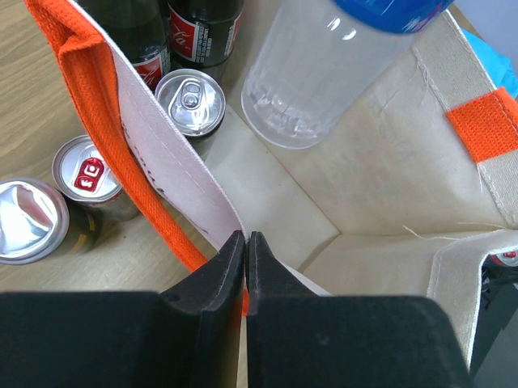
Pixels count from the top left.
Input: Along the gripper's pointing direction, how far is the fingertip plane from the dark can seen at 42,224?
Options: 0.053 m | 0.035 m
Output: 0.035 m
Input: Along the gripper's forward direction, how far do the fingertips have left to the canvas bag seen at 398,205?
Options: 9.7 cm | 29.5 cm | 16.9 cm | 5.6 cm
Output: 9.7 cm
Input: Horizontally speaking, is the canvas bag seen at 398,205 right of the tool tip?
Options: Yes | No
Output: Yes
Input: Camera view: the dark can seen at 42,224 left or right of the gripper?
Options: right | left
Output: left
